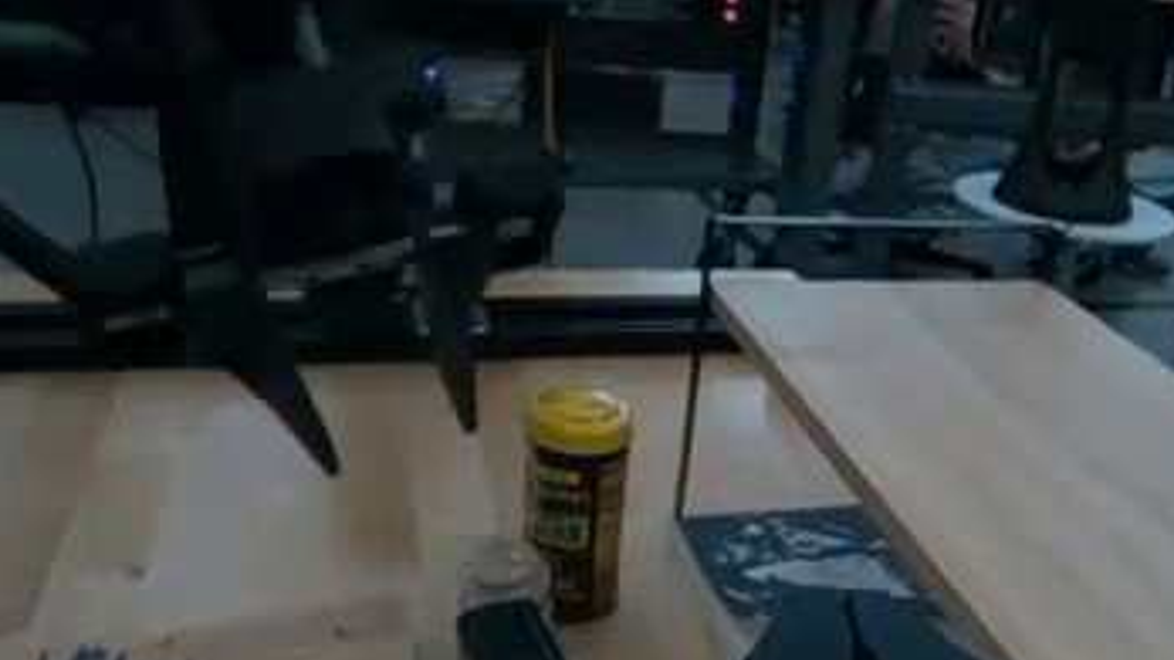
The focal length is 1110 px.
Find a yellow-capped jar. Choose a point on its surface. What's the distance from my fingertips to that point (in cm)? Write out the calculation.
Where the fingertips would meet: at (844, 632), depth ≈ 10.9 cm
Yellow-capped jar: at (576, 495), depth ≈ 51.1 cm
Forward = object depth - fingertip depth = 51.1 - 10.9 = 40.2 cm
Right of the fingertips ≈ -8.5 cm
Down from the fingertips ≈ 0.5 cm
Total distance = √(forward² + right² + down²) = √(40.2² + (-8.5)² + 0.5²) = 41.1 cm
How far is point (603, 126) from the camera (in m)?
3.083
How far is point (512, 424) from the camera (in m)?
0.716
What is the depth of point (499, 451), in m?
0.683
